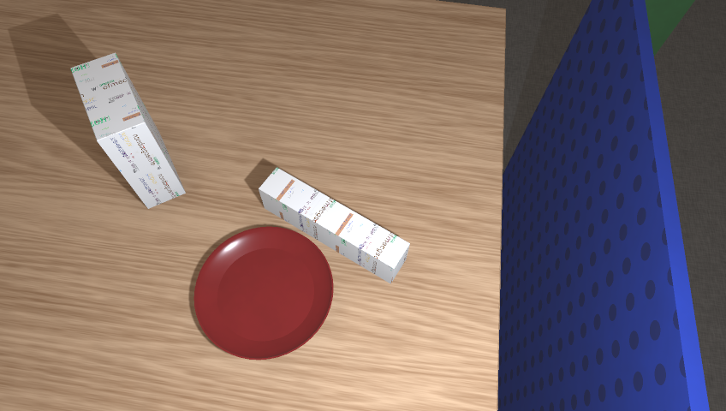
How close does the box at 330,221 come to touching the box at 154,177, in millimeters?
134
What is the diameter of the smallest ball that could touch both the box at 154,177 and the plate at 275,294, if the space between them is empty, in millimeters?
123
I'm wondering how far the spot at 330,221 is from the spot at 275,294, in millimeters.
137
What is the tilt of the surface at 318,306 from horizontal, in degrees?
27
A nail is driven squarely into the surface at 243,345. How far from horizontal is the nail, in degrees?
64
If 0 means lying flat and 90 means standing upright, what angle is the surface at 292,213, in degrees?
89
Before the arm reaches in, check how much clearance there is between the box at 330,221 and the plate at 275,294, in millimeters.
12
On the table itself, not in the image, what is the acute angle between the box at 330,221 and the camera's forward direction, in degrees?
61
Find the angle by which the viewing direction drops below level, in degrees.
62
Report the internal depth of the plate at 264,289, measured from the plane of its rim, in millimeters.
17
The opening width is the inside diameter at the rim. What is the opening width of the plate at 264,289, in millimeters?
198
